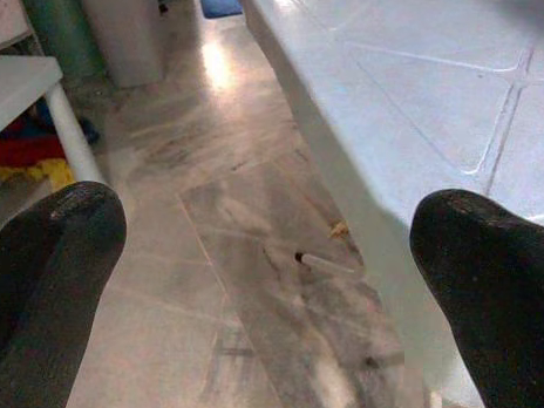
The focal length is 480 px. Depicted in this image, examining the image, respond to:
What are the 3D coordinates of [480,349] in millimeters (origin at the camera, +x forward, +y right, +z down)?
(82, 34, 24)

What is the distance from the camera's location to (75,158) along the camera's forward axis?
44.43 inches

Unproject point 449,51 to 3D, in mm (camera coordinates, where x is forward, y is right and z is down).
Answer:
(262, 97, -84)

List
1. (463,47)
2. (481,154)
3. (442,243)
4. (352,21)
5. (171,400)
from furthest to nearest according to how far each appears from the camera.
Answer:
(171,400), (352,21), (463,47), (481,154), (442,243)

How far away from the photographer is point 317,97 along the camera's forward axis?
0.235 m

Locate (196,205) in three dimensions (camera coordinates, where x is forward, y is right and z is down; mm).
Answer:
(1223, -198, 4)

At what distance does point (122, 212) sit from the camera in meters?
0.103

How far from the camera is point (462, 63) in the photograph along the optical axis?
0.810 ft

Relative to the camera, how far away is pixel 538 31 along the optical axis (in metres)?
0.274

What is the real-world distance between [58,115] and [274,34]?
89.1cm

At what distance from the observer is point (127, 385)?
88.6 cm

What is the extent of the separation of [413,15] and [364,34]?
46 millimetres

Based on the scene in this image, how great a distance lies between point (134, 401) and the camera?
86.6 centimetres

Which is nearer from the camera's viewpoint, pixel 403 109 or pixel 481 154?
pixel 481 154

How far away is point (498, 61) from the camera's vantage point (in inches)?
9.68

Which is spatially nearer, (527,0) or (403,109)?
(403,109)

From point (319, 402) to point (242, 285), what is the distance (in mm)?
289

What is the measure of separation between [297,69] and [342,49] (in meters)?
0.032

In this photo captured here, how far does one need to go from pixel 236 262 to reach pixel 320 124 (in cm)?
87.3

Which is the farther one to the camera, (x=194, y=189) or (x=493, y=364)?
(x=194, y=189)

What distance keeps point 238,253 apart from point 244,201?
0.596 ft

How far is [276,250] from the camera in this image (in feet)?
3.614

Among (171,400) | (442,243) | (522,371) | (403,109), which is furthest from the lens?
(171,400)
